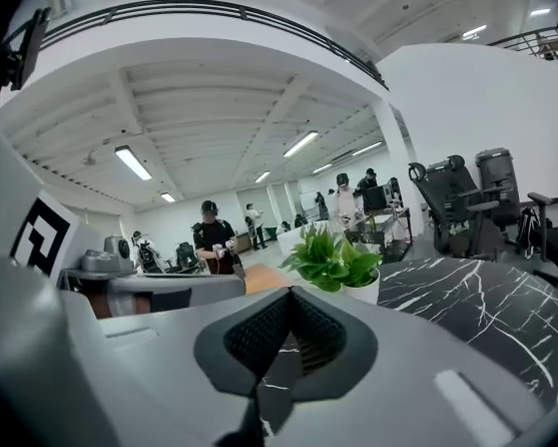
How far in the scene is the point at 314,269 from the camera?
322mm

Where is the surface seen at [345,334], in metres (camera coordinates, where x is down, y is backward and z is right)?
(0.065, -0.072, 0.037)

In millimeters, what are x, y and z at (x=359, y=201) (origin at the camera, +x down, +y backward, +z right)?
(-308, -2006, 1164)

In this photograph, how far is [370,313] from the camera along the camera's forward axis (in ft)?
0.253

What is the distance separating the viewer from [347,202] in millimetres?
1985

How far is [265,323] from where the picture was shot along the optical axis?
8.8 cm

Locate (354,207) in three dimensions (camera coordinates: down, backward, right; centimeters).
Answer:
(-21.3, -196.5, 105.5)

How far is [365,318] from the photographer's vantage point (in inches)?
2.98

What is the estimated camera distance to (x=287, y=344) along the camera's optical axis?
1.091 ft

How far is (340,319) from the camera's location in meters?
0.077

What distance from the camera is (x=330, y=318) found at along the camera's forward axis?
0.262 feet

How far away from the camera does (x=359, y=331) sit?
0.072 metres
